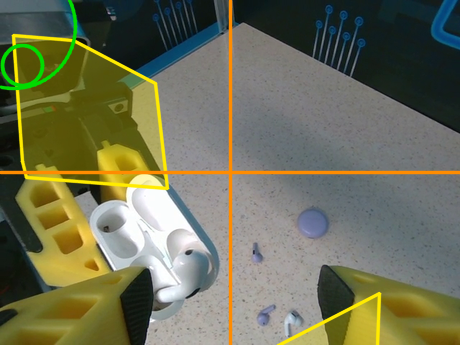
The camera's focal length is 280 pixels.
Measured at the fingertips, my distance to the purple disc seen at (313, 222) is 39.1 cm.
